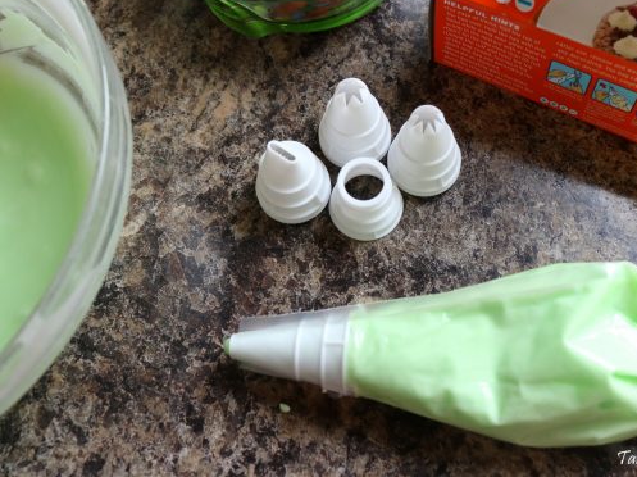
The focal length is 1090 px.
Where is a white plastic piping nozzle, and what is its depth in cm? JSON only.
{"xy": [296, 346], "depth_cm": 50.3}
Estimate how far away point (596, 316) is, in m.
0.50
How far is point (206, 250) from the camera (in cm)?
55.9
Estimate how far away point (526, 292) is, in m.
0.51
